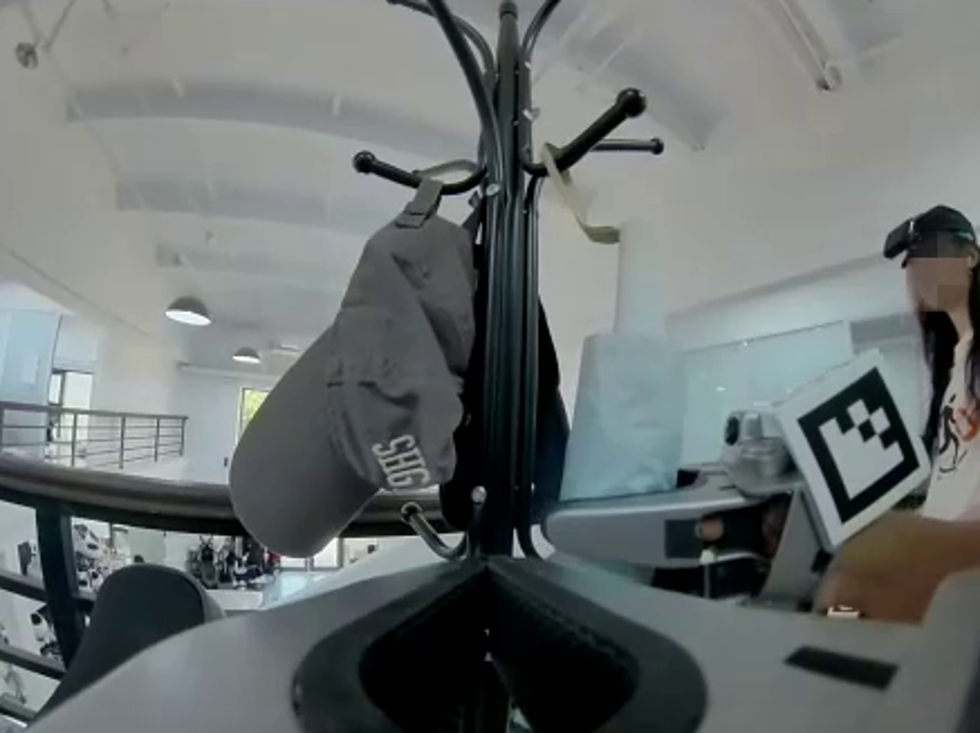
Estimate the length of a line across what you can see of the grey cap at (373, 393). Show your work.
Real span: about 10.5 cm
Endpoints: (307, 350), (457, 448)
Span in pixels = sqrt((457 - 307)^2 + (448 - 350)^2) = 179 px
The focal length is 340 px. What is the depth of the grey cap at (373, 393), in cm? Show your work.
Distance = focal length * real span / span in pixels = 340 * 10.5 / 179 = 19.9 cm
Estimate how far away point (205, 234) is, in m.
3.373
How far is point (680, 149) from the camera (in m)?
2.380
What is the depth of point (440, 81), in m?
2.157
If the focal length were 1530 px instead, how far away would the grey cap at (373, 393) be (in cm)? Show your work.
Distance = focal length * real span / span in pixels = 1530 * 10.5 / 179 = 89.7 cm
